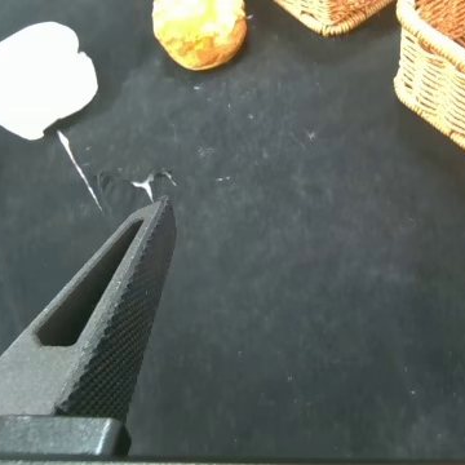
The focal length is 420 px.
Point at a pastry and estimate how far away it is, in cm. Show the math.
Location: (199, 30)
Endpoints: (155, 35), (246, 35)
Apparent size = 246 − 155 = 91 px
Real size ≈ 7.5 cm
Distance = focal length × real size / apparent size = 420 × 7.5 / 91 = 34.6 cm
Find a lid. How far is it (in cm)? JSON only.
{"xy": [31, 79], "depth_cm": 35.1}
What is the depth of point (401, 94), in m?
0.309
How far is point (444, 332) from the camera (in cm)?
23.5
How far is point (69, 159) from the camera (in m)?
0.349
